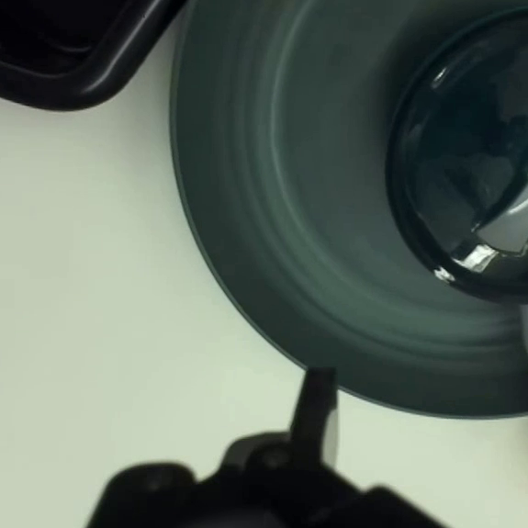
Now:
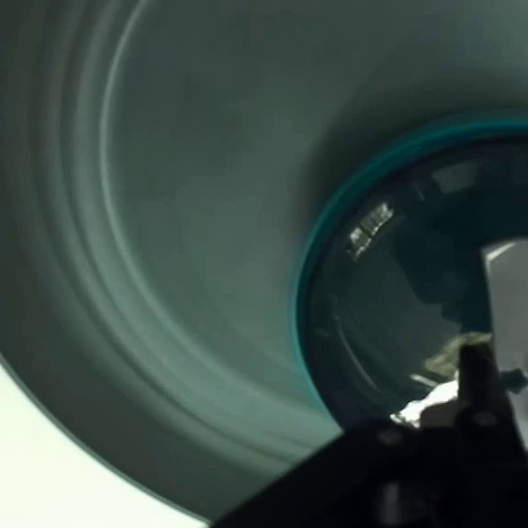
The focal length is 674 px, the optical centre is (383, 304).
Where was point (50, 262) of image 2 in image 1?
[234, 187]
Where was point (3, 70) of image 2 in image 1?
[225, 41]
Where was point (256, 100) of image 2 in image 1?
[382, 59]
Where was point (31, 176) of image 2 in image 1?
[229, 120]
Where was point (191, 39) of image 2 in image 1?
[341, 17]
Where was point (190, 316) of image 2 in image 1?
[324, 232]
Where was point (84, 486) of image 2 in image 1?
[226, 390]
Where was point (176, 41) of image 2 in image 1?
[331, 19]
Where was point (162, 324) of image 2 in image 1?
[303, 239]
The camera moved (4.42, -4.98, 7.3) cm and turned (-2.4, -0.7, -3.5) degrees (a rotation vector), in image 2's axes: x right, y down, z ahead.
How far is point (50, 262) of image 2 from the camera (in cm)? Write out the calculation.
In image 1: (234, 187)
Lens distortion: small
With the camera's turn undone = (234, 187) rotated by (2.4, 0.7, 3.5) degrees = (250, 149)
Shift in x = 250 - 50 = 200 px
Pixels from centre = 250 - 383 = -133 px
Depth = (focal length × move right - pixels from centre × move ahead) / shift = (674 × 4.42 - (-133) × 7.3) / 200 = (2979.08 - (-970.9)) / 200 = 3949.98 / 200 = 19.7 cm
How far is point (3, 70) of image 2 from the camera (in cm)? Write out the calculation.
In image 1: (225, 41)
Lens distortion: small
With the camera's turn undone = (225, 41) rotated by (2.4, 0.7, 3.5) degrees = (248, 0)
Shift in x = 248 - 3 = 245 px
Pixels from centre = 248 - 383 = -135 px
Depth = (focal length × move right - pixels from centre × move ahead) / shift = (674 × 4.42 - (-135) × 7.3) / 245 = (2979.08 - (-985.5)) / 245 = 3964.58 / 245 = 16.2 cm
